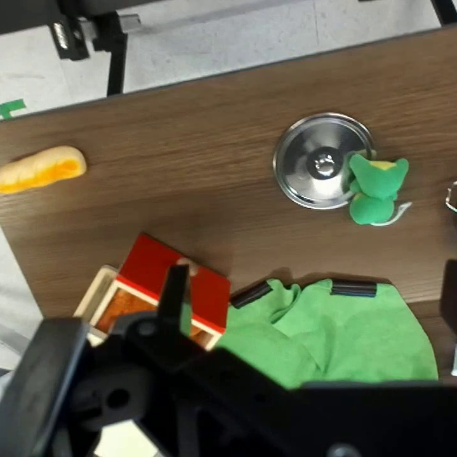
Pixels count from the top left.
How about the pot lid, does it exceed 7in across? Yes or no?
no
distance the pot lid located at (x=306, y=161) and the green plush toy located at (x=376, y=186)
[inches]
2.9in
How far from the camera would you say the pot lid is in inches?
18.3in
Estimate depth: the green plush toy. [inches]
17.3in
